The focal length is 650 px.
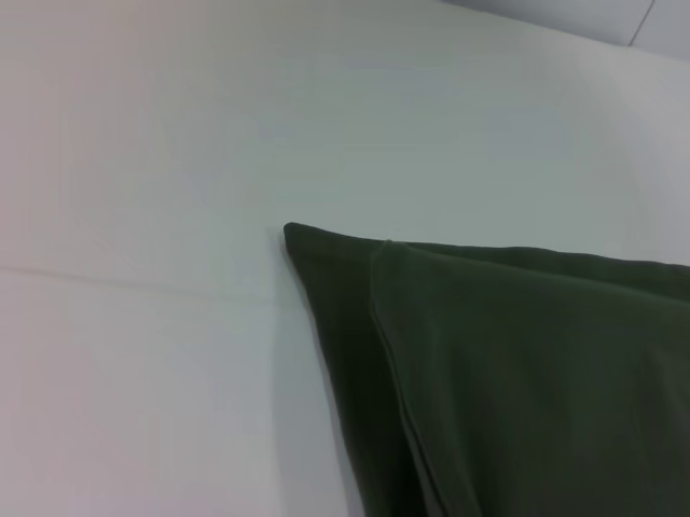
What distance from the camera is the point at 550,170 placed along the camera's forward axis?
19.22 inches

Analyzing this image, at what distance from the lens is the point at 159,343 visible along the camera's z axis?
0.27 metres

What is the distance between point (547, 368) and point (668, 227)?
0.21 metres

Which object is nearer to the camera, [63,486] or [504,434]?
[63,486]

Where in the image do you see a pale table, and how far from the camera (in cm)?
(163, 162), 36.5 cm

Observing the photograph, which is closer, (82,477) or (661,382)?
(82,477)

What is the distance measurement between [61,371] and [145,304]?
1.85 inches

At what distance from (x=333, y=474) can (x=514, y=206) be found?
250 millimetres

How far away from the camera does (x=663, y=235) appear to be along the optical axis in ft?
1.49

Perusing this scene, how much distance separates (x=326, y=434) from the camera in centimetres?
25.5

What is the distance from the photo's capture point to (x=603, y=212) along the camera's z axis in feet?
1.50

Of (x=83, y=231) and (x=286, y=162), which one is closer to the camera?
(x=83, y=231)

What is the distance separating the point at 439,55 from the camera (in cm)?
62.1

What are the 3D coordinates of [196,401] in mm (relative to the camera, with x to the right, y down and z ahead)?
(-54, 53, 250)

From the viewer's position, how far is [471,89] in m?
0.57

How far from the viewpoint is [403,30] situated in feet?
2.13

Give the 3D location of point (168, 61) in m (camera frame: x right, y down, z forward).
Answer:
(-0.117, -0.139, 0.459)

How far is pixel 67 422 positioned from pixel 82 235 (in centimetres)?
10.2
